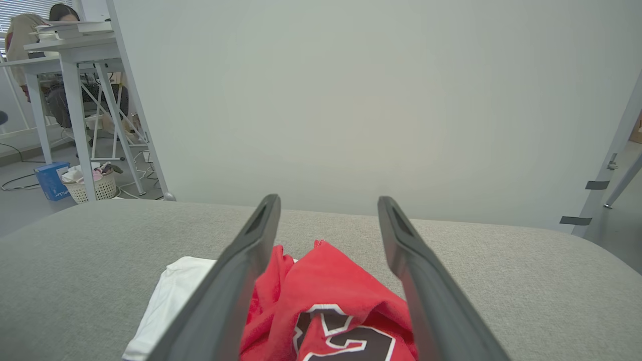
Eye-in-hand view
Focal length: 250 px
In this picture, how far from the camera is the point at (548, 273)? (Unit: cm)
30.8cm
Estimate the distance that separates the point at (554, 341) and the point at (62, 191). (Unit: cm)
212.1cm
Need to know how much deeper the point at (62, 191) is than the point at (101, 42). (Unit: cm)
61.2cm
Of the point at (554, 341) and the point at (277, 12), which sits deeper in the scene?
The point at (277, 12)
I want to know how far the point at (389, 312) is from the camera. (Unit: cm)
16.9cm
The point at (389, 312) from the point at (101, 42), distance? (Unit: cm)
114.0cm
